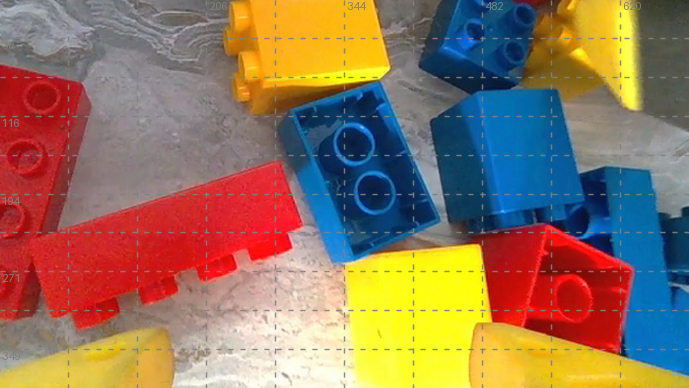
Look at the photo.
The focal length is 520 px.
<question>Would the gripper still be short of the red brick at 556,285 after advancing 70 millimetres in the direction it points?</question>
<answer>No.</answer>
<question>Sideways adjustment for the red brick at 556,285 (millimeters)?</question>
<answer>Right 67 millimetres.</answer>
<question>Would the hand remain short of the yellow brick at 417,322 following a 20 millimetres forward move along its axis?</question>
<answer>Yes.</answer>
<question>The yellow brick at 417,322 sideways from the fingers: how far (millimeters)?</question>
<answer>Right 27 millimetres.</answer>
